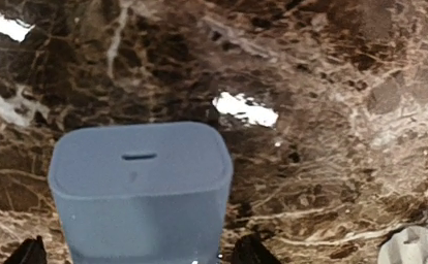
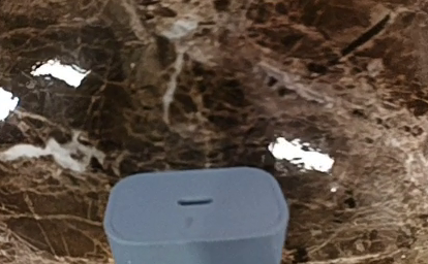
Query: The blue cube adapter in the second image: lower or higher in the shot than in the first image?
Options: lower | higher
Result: lower
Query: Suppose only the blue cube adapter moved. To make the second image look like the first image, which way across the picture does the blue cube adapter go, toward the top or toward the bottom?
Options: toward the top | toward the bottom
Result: toward the top
